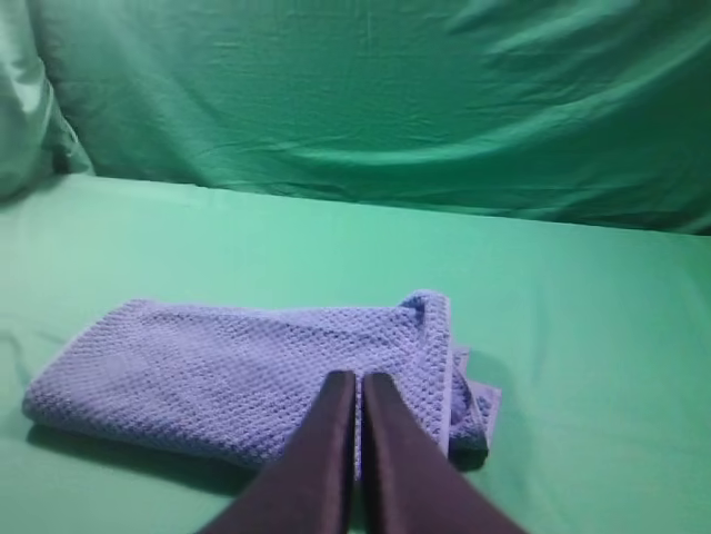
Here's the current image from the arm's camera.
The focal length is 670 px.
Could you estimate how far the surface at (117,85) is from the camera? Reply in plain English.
The surface at (117,85) sits about 1164mm away.

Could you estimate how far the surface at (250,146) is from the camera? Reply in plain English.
The surface at (250,146) sits about 1100mm away.

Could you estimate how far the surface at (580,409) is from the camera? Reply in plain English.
The surface at (580,409) sits about 559mm away.

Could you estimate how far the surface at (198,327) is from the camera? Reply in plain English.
The surface at (198,327) sits about 650mm away.

